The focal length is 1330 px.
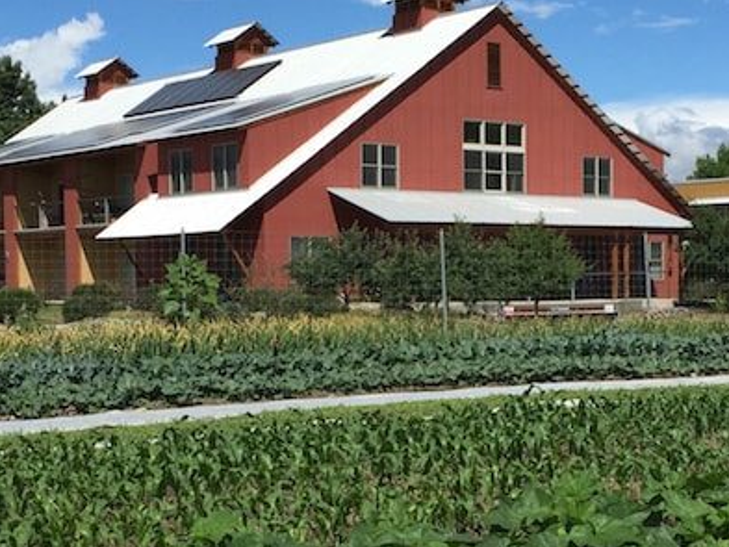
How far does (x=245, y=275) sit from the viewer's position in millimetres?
35600

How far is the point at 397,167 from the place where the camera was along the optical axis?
3957 cm

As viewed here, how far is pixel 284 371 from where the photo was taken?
1602 centimetres

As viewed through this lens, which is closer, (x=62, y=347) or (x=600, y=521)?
(x=600, y=521)

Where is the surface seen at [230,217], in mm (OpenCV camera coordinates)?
(-3541, -1477, 35478)

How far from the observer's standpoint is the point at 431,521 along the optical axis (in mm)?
7178

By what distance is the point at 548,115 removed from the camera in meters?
43.2

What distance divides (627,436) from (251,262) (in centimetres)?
2696

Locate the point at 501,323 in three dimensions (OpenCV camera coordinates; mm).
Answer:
(2193, 800, 21276)

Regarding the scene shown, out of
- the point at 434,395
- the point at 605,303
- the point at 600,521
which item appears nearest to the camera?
the point at 600,521

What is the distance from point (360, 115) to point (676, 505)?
33.2m

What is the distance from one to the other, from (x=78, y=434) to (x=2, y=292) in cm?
2421

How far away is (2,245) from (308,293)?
27.5 meters

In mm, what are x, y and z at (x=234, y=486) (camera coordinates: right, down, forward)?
(-815, 1340, 8404)

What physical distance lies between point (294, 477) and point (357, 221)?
28611mm

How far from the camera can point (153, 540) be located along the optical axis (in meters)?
6.71

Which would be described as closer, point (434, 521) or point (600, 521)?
point (600, 521)

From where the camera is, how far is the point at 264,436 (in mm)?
10028

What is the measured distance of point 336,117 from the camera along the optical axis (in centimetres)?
3898

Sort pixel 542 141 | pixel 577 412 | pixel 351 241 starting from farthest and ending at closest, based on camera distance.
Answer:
pixel 542 141, pixel 351 241, pixel 577 412

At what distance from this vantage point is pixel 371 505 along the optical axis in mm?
7172

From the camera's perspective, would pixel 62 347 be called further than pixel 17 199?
No

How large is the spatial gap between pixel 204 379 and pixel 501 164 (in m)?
27.9
